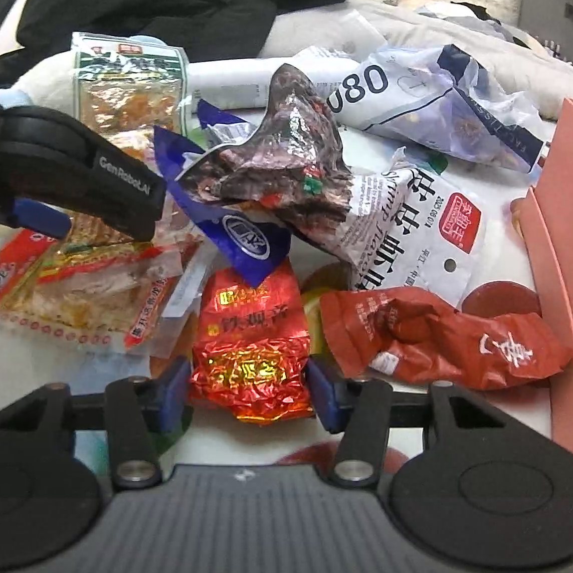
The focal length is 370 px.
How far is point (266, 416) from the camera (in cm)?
12.5
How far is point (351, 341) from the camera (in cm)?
16.6
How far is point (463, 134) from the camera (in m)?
0.28
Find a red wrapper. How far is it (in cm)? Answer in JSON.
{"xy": [252, 343], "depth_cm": 14.3}
